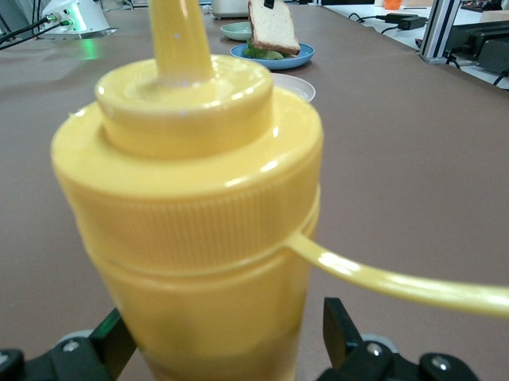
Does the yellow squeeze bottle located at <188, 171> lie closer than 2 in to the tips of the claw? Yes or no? no
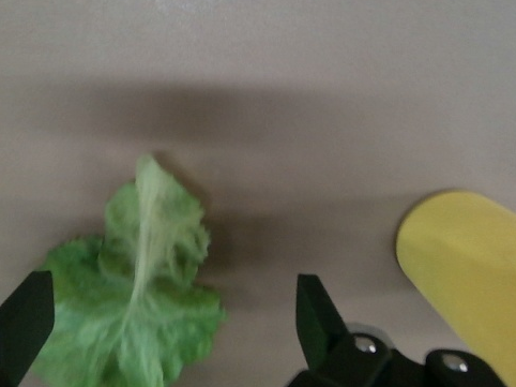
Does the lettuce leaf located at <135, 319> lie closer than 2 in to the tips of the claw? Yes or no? no
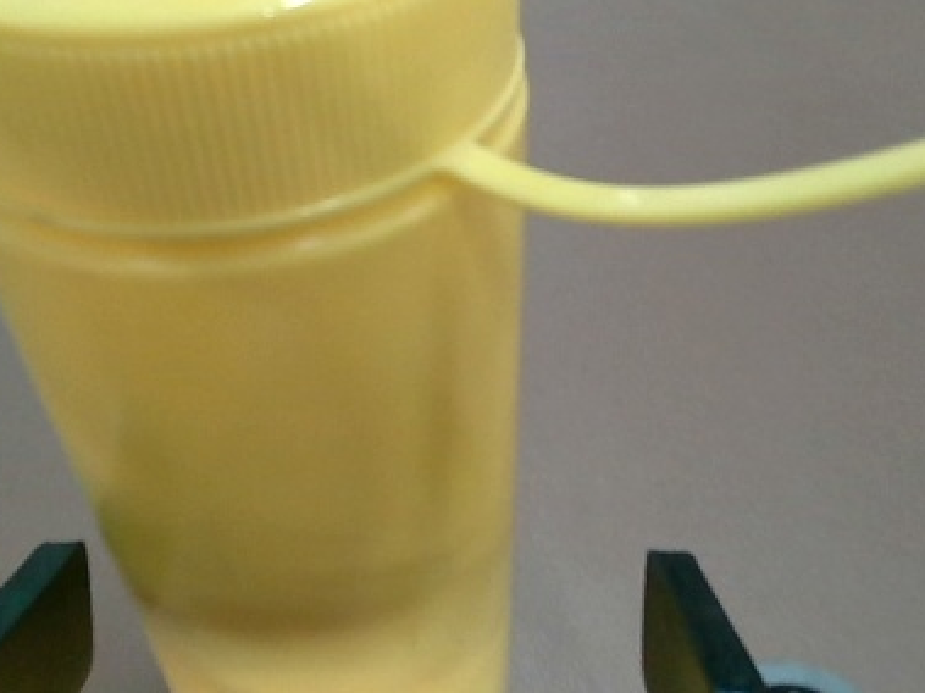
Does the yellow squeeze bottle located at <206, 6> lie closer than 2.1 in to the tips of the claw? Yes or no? no
